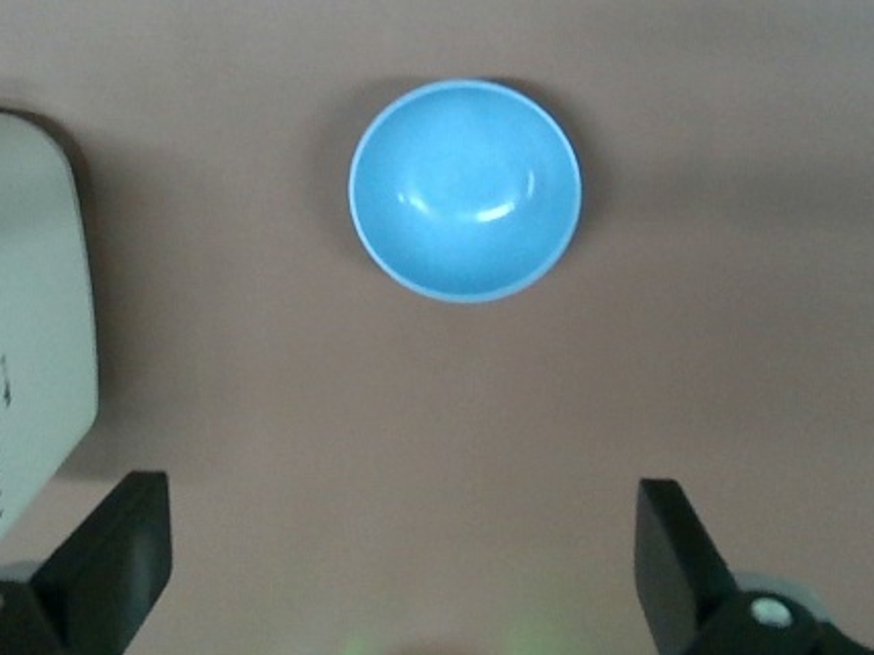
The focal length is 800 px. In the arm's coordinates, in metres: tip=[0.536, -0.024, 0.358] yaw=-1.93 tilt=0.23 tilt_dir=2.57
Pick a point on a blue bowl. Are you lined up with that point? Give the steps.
Blue bowl: at (463, 177)
Where the gripper would land: (464, 149)
Gap right in the picture ≈ -0.002 m
Gap up in the picture ≈ -0.019 m
Picture right, in the arm's axes = (cos(yaw), sin(yaw)) = (cos(-1.93), sin(-1.93)) = (-0.352, -0.936)
Picture up, in the arm's axes = (-sin(yaw), cos(yaw)) = (0.936, -0.352)
Move = gap right * picture right + gap up * picture up = -0.002 * (-0.352, -0.936) + (-0.019) * (0.936, -0.352) = (-0.017, 0.009) m
New position = tip + move = (0.536, -0.024) + (-0.017, 0.009) = (0.519, -0.015) m
Length of the move = sqrt((-0.017)^2 + 0.009^2) = 0.019 m
Lined up (within 0.02 m)? 0.019 < 0.02, so yes
